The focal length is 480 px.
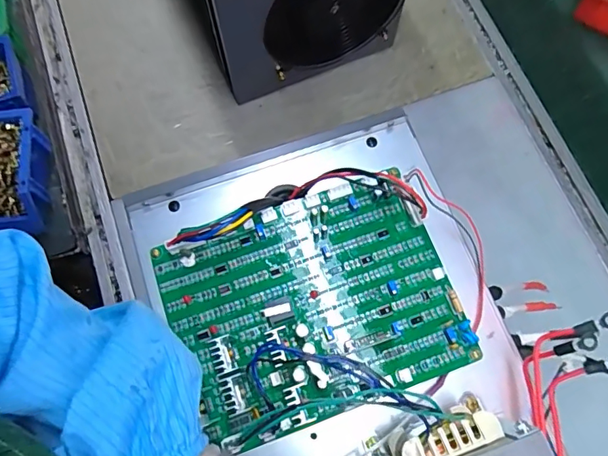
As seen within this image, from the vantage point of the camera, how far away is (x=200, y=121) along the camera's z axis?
705mm

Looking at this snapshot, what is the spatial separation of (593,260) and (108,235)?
2.151ft

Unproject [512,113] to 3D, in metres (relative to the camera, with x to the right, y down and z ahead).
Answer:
(0.300, -0.165, 0.688)

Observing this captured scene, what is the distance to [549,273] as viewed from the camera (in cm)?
64.3

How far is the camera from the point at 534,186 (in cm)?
67.0

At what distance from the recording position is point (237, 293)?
1.202ft

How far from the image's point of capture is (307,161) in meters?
0.425

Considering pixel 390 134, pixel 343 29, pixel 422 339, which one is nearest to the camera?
pixel 422 339

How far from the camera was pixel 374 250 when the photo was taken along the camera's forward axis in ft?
1.236

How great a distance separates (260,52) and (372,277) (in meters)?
0.394

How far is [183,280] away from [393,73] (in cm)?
50.9

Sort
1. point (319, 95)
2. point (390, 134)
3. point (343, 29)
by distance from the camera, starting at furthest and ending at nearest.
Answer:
point (319, 95) → point (343, 29) → point (390, 134)

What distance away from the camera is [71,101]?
71.5cm

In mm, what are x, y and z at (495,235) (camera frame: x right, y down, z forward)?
(267, 10, 668)

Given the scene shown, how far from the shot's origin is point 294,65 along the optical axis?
679 millimetres

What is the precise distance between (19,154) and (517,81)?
70.7cm

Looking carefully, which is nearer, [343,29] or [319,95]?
[343,29]

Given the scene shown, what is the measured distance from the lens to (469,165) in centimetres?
67.6

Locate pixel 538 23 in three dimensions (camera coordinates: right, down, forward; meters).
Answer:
(0.372, -0.324, 0.756)

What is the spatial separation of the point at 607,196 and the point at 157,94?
25.98 inches

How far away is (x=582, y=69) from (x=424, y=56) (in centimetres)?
24.4

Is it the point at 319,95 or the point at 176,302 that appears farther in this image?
the point at 319,95
